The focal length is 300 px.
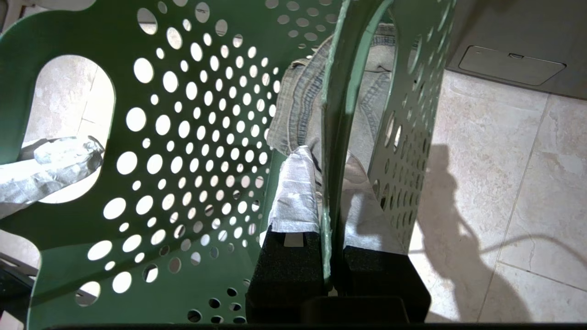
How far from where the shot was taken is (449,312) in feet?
2.185

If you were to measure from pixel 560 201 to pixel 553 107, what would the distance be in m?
0.205

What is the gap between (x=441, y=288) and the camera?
67.7 cm

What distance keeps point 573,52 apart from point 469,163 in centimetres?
27.4

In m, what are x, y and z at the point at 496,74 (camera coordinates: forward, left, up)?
(0.626, -0.437, 0.194)

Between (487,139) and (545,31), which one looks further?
(487,139)

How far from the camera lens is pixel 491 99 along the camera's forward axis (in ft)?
2.197

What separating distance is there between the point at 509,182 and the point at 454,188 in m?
0.112

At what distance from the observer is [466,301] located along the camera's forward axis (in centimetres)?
66.1

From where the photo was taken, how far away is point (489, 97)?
67.5 centimetres

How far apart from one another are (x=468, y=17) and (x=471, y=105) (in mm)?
260

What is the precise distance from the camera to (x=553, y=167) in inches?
24.72

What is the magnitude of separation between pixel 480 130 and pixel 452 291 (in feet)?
1.235

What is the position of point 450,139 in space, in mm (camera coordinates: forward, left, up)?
(686, -368, 62)

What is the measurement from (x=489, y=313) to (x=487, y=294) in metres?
0.041

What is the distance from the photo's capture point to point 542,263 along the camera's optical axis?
24.51 inches

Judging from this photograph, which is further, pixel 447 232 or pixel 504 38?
pixel 447 232

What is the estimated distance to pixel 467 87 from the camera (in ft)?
2.266

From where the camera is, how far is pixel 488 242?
65.5 cm

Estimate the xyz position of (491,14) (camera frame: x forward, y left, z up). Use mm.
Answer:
(461, -314, 239)
